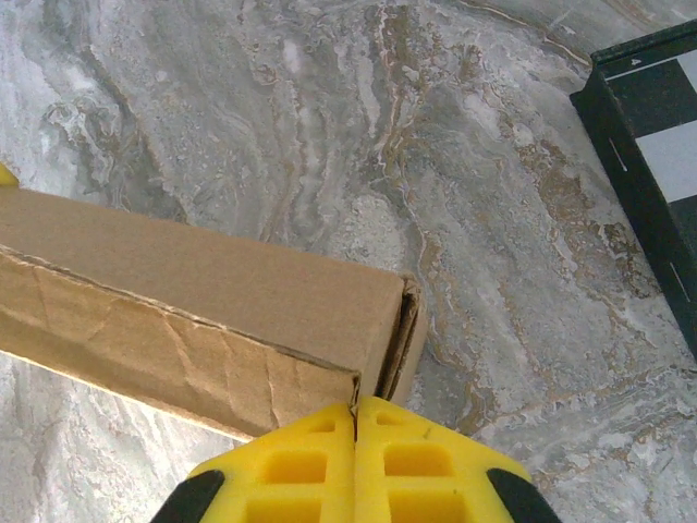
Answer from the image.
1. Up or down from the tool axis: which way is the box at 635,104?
up
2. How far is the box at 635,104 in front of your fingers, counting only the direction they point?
18.3 centimeters
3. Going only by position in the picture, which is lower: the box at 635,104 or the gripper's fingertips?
the gripper's fingertips
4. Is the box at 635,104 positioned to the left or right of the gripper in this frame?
right
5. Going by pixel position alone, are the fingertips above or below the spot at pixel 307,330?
below
